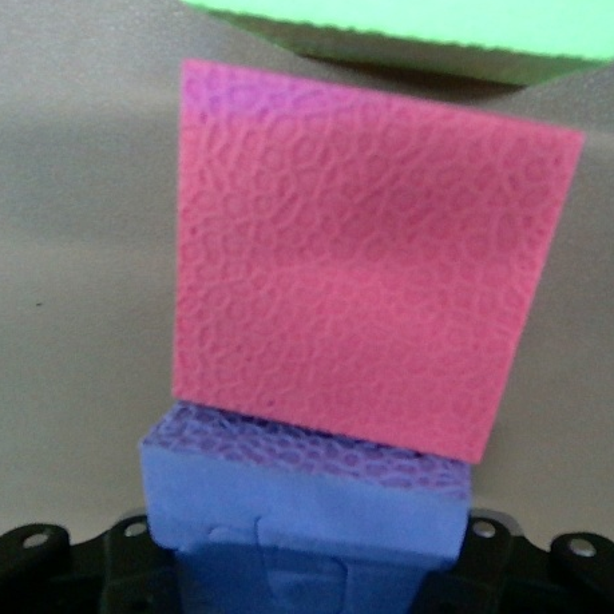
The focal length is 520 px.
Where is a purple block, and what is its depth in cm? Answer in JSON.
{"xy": [307, 514], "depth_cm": 9.2}
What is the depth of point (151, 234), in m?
0.15
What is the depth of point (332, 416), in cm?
9.1
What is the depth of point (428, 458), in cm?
9.4
